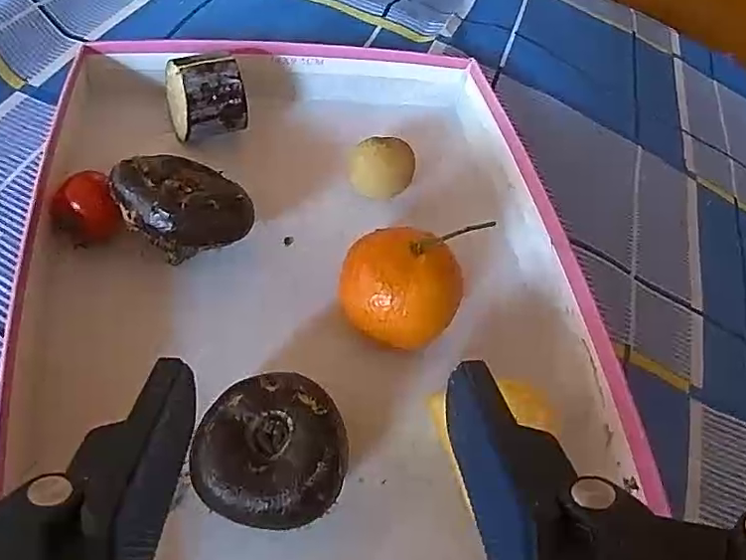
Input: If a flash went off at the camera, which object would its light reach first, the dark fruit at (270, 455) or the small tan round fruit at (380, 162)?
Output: the dark fruit
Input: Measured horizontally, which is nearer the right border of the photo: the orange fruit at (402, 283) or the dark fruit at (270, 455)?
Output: the orange fruit
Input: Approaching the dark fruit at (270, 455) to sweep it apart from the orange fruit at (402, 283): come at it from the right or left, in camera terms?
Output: right
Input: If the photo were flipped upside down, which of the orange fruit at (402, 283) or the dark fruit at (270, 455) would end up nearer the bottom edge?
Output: the orange fruit
